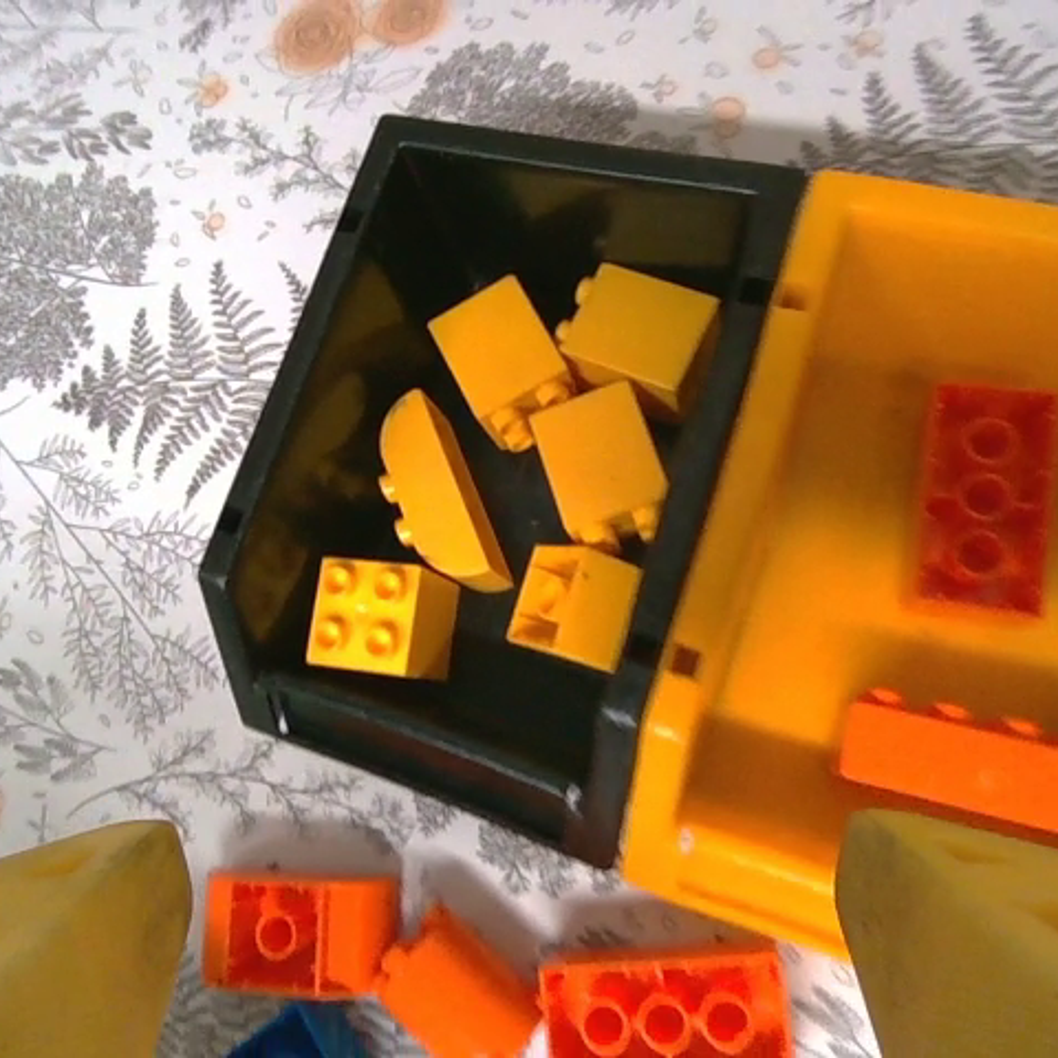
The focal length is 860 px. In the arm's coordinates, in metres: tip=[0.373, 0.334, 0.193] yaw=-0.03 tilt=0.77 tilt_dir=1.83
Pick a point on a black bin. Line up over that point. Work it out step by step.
Black bin: at (435, 175)
Going straight down, the gripper lands at: (641, 816)
Gap right in the picture: about -0.046 m
Gap up in the picture: about 0.177 m
Picture right, in the arm's axes = (cos(yaw), sin(yaw)) = (cos(-0.03), sin(-0.03)) = (1.000, -0.030)
Picture up, in the arm's axes = (-sin(yaw), cos(yaw)) = (0.030, 1.000)
Move = gap right * picture right + gap up * picture up = -0.046 * (1.000, -0.030) + 0.177 * (0.030, 1.000) = (-0.041, 0.178) m
Goal = tip + move = (0.373, 0.334) + (-0.041, 0.178) = (0.332, 0.512) m
Length of the move = sqrt((-0.041)^2 + 0.178^2) = 0.183 m
Lined up to begin with (within 0.02 m)? 0.183 >= 0.02, so no
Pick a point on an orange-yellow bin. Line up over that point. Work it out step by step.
Orange-yellow bin: at (915, 287)
Going straight down, the gripper lands at: (641, 816)
Gap right in the picture: about 0.077 m
Gap up in the picture: about 0.127 m
Picture right, in the arm's axes = (cos(yaw), sin(yaw)) = (cos(-0.03), sin(-0.03)) = (1.000, -0.030)
Picture up, in the arm's axes = (-sin(yaw), cos(yaw)) = (0.030, 1.000)
Move = gap right * picture right + gap up * picture up = 0.077 * (1.000, -0.030) + 0.127 * (0.030, 1.000) = (0.081, 0.125) m
Goal = tip + move = (0.373, 0.334) + (0.081, 0.125) = (0.454, 0.459) m
Length of the move = sqrt(0.081^2 + 0.125^2) = 0.149 m
Lined up to begin with (within 0.02 m)? 0.149 >= 0.02, so no
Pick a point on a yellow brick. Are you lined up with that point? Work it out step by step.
Yellow brick: at (386, 616)
Going straight down, the gripper lands at: (641, 816)
Gap right in the picture: about -0.072 m
Gap up in the picture: about 0.054 m
Picture right, in the arm's axes = (cos(yaw), sin(yaw)) = (cos(-0.03), sin(-0.03)) = (1.000, -0.030)
Picture up, in the arm's axes = (-sin(yaw), cos(yaw)) = (0.030, 1.000)
Move = gap right * picture right + gap up * picture up = -0.072 * (1.000, -0.030) + 0.054 * (0.030, 1.000) = (-0.070, 0.056) m
Goal = tip + move = (0.373, 0.334) + (-0.070, 0.056) = (0.303, 0.390) m
Length of the move = sqrt((-0.070)^2 + 0.056^2) = 0.090 m
Lined up (within 0.02 m)? 0.090 >= 0.02, so no
